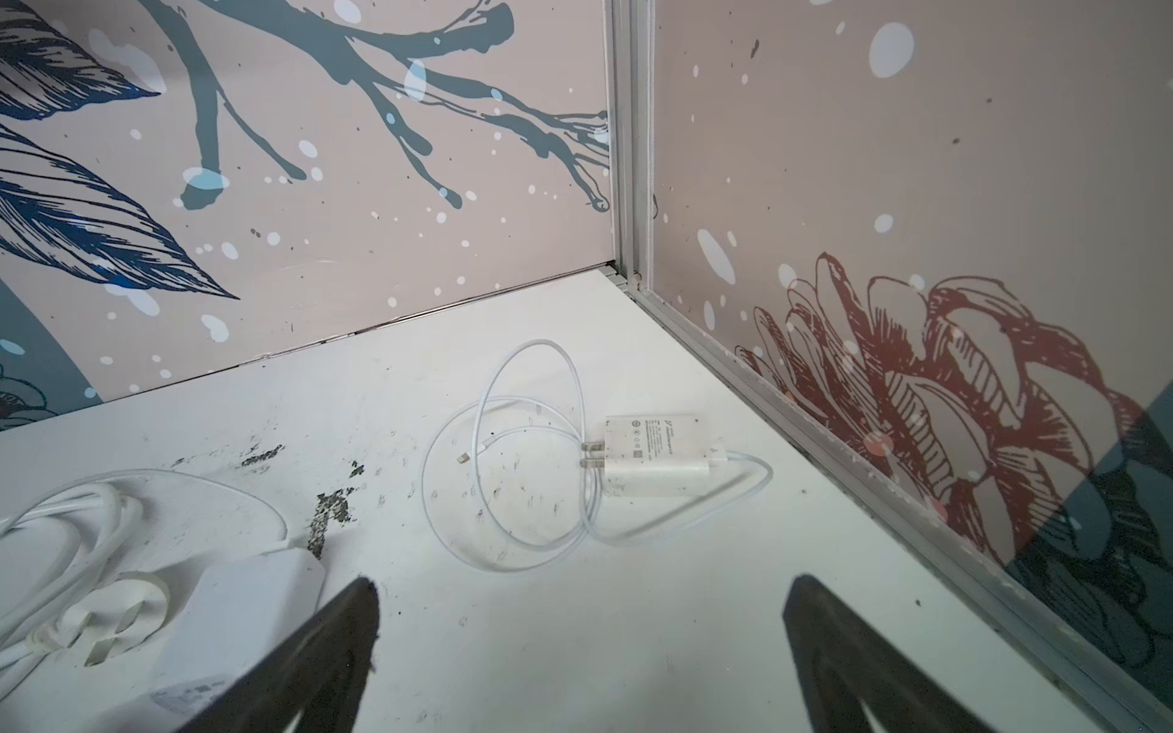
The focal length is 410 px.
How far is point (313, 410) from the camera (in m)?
0.332
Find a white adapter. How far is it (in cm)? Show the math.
Pixel: (661, 454)
Endpoints: (653, 415), (655, 495)
Span in the image = sqrt((655 - 653)^2 + (495 - 415)^2) = 80 px
True span: about 4.5 cm
Depth = focal length * true span / span in the image = 410 * 4.5 / 80 = 23.1 cm
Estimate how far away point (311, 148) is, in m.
0.380
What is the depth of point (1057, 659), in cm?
20.5
